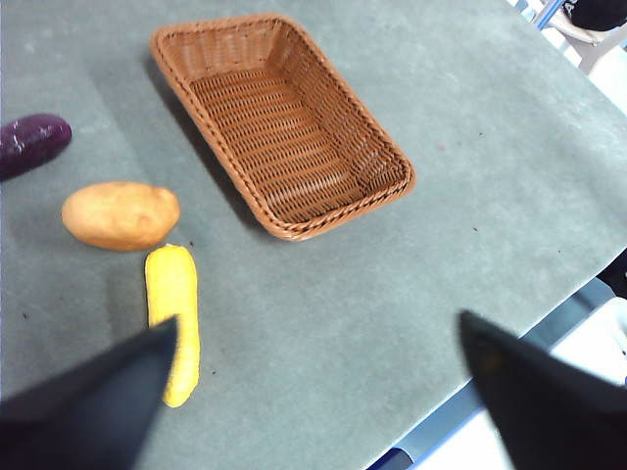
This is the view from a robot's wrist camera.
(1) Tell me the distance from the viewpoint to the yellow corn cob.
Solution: I'd say 14.8 in.
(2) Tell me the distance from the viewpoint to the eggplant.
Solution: I'd say 16.1 in.
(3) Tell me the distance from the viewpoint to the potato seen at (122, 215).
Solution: I'd say 14.7 in.
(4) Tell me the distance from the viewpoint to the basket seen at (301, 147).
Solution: I'd say 21.3 in.
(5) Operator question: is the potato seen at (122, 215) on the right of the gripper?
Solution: no
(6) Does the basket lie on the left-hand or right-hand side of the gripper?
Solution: I'd say left.
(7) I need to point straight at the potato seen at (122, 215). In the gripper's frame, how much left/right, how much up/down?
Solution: It's 6.5 in to the left and 1.7 in down in the gripper's frame.
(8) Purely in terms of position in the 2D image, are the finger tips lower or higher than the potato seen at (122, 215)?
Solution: In the 2D image, the finger tips appear lower than the potato seen at (122, 215).
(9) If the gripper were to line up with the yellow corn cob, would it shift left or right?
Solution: Hmm, left.
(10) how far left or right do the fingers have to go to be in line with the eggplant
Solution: Looks like 10.4 in to the left.
